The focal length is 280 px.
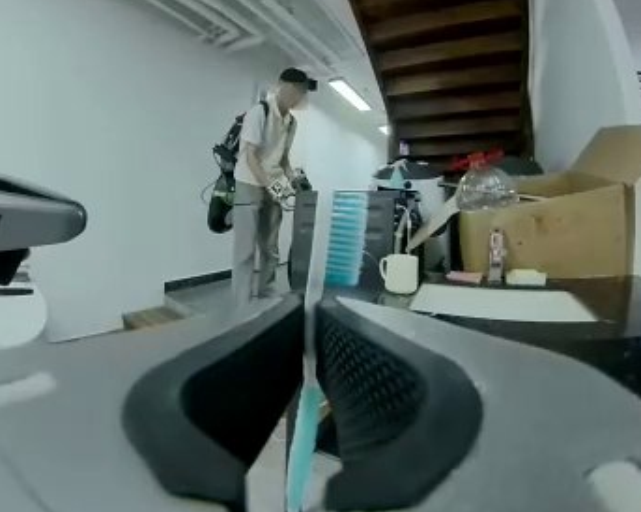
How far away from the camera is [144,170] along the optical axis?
1.76 meters

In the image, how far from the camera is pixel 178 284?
219.1cm

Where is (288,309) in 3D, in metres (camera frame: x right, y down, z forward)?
(-0.011, 0.020, 0.107)

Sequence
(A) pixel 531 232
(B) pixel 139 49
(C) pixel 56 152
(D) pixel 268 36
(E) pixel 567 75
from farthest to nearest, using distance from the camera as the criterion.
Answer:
1. (D) pixel 268 36
2. (B) pixel 139 49
3. (C) pixel 56 152
4. (E) pixel 567 75
5. (A) pixel 531 232

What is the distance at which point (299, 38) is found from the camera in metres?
1.96

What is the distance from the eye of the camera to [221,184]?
5.754ft

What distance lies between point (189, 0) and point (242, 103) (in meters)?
1.08

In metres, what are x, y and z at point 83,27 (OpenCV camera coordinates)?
(-1.580, -1.332, 1.070)

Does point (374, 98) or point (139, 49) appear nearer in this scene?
point (139, 49)

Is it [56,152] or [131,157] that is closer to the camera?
[56,152]

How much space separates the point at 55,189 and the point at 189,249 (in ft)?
3.60

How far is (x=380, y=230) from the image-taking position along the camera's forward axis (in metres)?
1.18

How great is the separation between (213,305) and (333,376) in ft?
6.90

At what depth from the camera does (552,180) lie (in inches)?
41.54

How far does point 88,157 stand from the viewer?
56.15 inches

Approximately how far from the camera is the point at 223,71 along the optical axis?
206.2cm

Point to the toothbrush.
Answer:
(301, 412)

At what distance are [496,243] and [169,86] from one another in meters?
2.29
